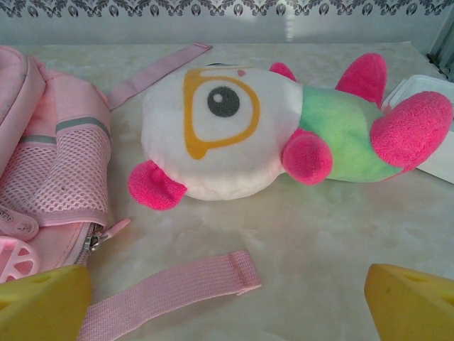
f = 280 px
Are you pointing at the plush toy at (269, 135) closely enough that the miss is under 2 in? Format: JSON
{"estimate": true}

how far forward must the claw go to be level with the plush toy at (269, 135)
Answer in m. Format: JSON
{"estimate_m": 0.095}

